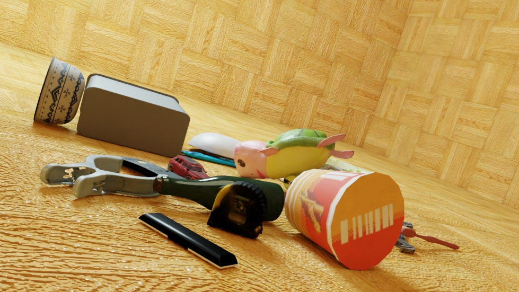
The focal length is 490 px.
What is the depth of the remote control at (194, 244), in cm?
50.1
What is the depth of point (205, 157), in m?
1.005
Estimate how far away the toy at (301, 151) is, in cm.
93.5
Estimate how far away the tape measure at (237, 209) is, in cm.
58.8
